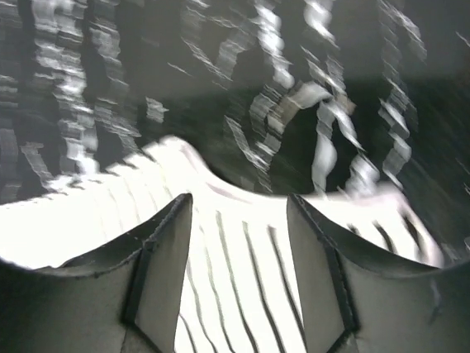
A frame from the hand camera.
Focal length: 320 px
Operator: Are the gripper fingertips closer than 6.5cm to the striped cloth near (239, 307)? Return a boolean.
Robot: False
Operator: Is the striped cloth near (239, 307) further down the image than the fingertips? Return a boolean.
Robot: True
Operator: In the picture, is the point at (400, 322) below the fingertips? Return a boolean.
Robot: True
